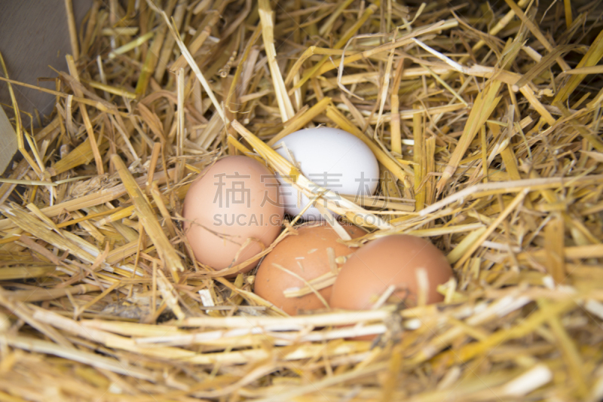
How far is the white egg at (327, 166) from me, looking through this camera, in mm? 246 millimeters.
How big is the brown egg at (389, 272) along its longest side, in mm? 50 millimeters.
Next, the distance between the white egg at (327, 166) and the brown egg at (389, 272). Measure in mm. 78 millimeters.
